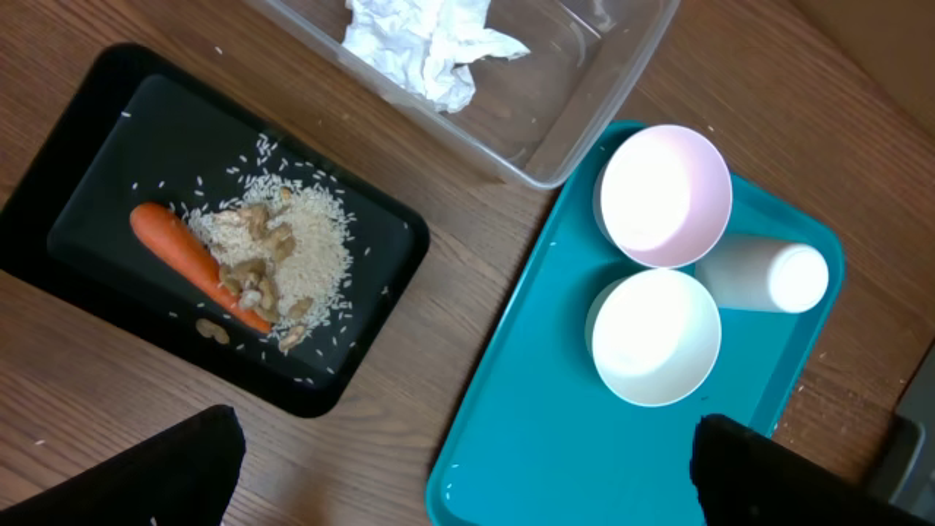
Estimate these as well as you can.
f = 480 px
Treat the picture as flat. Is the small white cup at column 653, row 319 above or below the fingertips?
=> Above
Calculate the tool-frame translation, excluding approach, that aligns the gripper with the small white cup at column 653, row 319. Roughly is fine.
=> Right: 170 millimeters; down: 167 millimeters
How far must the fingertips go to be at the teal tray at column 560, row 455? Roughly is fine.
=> Around 395 millimeters
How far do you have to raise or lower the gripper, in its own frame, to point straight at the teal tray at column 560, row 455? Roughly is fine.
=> Down: 289 millimeters
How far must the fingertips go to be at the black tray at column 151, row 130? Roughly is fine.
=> Around 397 millimeters
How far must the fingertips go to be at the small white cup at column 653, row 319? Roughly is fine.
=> Around 386 millimeters
